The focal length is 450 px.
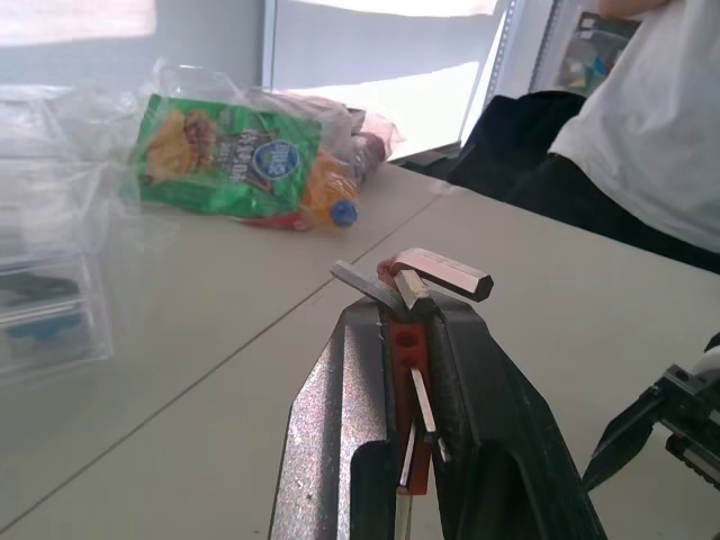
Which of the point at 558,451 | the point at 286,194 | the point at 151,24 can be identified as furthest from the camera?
the point at 151,24

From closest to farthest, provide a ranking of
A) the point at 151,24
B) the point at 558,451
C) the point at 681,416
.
the point at 558,451 < the point at 681,416 < the point at 151,24

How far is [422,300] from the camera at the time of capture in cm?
8.1

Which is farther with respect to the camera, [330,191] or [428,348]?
[330,191]

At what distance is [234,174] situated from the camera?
503 mm

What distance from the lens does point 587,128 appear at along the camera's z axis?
0.786 meters

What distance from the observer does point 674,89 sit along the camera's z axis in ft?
2.198

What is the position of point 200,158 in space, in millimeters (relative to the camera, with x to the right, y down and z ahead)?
(-179, -132, 509)

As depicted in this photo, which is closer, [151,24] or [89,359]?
[89,359]

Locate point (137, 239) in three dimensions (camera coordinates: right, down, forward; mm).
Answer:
(-151, -23, 306)

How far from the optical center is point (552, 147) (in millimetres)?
831

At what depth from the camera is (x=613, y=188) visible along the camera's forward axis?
0.750 metres

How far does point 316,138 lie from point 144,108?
213 millimetres

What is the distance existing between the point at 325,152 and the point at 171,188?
0.598 ft

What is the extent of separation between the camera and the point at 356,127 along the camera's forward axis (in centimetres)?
67.6

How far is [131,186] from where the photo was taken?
1.088 ft

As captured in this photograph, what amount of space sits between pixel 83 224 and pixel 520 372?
0.925 feet

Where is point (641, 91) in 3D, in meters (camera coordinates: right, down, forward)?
(0.471, -0.300, 0.722)

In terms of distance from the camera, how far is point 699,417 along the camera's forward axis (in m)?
0.211

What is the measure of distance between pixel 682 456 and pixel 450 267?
8.64 inches

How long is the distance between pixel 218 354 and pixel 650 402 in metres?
0.269

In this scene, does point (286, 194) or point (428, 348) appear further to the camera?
point (286, 194)

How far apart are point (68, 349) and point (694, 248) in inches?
33.61
